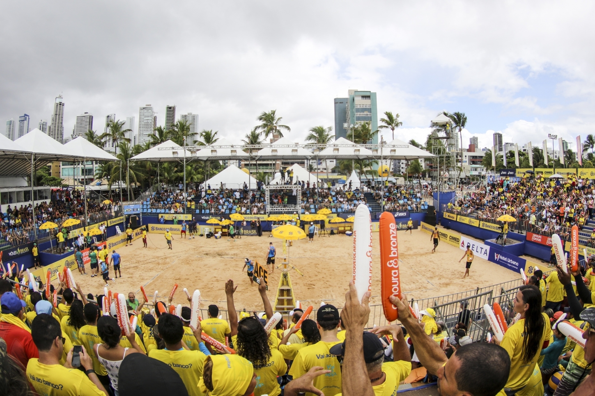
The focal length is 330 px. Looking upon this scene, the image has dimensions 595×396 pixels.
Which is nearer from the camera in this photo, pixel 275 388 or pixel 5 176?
pixel 275 388

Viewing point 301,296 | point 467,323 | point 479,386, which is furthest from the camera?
point 301,296

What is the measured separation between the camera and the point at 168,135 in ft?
154

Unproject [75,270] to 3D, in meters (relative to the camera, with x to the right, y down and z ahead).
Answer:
(-11.67, 3.84, 17.48)

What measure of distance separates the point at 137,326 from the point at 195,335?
2979 millimetres

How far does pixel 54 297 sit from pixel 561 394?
8086 mm

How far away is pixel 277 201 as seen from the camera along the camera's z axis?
105 feet

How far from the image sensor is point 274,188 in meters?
32.8

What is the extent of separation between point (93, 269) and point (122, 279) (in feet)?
8.03

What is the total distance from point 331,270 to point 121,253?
13.5 metres

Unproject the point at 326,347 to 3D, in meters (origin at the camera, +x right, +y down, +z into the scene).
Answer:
(0.30, 1.54, 3.43)

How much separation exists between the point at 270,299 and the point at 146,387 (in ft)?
37.8

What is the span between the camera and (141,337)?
551cm

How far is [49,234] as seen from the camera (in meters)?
19.7

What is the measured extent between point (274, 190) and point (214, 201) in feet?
19.9

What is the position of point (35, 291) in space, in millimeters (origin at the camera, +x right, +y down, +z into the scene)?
(-5852, 2096, 7418)

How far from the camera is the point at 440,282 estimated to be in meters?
15.0

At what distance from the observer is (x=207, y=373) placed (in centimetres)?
283

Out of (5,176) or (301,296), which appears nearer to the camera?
(301,296)

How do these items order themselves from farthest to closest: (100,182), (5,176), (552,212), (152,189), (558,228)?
(100,182)
(152,189)
(5,176)
(552,212)
(558,228)

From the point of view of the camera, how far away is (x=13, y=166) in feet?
92.0

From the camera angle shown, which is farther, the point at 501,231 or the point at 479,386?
the point at 501,231

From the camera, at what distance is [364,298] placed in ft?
7.69
